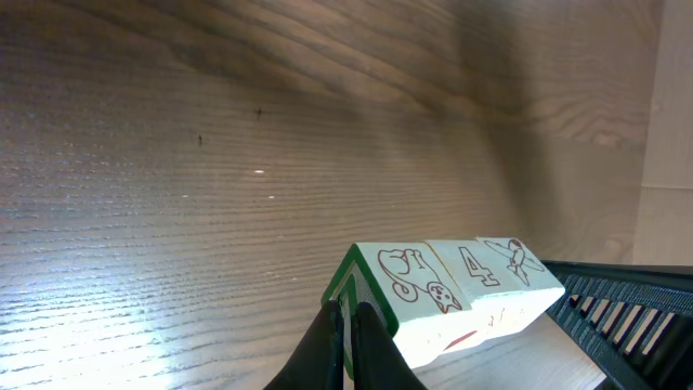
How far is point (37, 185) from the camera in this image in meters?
0.151

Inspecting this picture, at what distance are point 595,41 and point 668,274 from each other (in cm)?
48.8

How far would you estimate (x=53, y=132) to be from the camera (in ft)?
0.501

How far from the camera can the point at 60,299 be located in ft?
0.526

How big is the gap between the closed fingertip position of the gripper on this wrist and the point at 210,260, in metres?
0.131

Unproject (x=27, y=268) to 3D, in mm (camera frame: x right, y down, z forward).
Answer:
(-141, 32, 152)

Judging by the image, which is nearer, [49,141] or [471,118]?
[49,141]

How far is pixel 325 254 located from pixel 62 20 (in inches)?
7.33

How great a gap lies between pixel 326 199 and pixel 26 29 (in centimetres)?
17.0

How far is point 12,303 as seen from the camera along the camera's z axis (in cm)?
15.1

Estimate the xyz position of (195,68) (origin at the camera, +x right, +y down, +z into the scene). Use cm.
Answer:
(-8.1, -6.7, 18.4)

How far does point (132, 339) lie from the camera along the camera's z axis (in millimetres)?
180

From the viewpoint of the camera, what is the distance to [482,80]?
338mm

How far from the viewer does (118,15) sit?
0.162 metres

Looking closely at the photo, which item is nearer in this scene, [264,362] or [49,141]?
[49,141]

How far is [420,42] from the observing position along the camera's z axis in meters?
0.282

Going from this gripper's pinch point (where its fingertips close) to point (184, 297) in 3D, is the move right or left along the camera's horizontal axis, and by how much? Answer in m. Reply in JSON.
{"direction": "left", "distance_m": 0.090}

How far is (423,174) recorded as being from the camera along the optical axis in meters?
0.302

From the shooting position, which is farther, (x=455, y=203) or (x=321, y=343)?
(x=455, y=203)

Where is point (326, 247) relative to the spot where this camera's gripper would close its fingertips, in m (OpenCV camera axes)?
(-0.015, 0.003, 0.153)

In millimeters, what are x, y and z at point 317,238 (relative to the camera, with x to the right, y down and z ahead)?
(-22, 30, 243)

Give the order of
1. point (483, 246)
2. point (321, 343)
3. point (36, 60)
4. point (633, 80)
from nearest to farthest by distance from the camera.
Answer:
point (321, 343) → point (483, 246) → point (36, 60) → point (633, 80)

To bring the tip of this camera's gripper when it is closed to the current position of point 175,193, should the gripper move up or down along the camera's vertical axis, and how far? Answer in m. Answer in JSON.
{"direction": "up", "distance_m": 0.035}

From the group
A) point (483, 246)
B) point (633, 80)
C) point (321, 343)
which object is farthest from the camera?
point (633, 80)

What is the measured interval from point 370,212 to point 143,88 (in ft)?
0.548

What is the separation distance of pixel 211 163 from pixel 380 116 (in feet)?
0.423

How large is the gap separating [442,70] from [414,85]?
0.038 m
